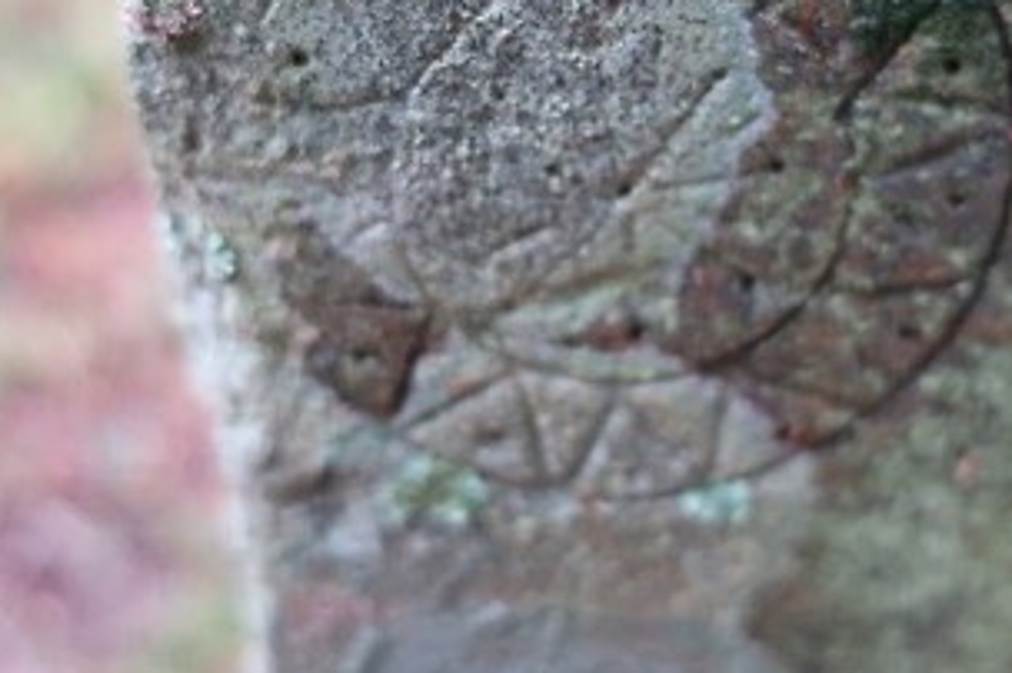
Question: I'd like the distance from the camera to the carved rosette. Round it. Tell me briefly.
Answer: The carved rosette sits about 13 in away.

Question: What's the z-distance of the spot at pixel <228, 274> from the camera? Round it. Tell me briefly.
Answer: Roughly 14 in from the viewpoint.

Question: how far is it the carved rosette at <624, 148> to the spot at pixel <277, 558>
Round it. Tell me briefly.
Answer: My estimate is 4 in.

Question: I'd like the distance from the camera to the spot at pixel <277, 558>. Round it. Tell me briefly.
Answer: Looks like 15 in.

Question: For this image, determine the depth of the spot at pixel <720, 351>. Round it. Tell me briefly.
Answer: About 14 in.

